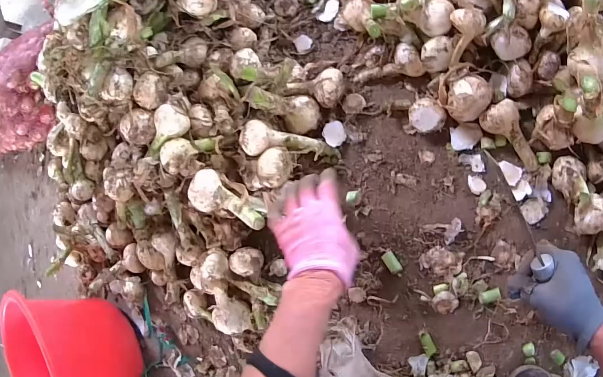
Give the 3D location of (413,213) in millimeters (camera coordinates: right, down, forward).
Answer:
(153, 34, 466)

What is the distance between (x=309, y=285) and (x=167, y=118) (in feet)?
0.954

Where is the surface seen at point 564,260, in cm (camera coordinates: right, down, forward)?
(26.6, 7.3, 28.1)

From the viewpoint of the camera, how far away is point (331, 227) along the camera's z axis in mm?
368

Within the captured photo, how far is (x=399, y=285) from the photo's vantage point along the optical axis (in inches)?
18.29

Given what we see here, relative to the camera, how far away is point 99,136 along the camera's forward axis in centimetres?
55.0

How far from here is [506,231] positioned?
1.362 feet

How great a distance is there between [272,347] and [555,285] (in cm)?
29.1

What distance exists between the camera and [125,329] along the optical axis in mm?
578

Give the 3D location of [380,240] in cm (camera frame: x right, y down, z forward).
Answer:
(11.0, 7.3, 47.9)

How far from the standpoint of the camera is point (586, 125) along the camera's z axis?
313 millimetres

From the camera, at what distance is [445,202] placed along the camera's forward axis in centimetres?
45.0

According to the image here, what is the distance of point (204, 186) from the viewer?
0.463 metres

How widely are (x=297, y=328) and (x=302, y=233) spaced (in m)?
0.108

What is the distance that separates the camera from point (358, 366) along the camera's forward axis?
40.5 cm
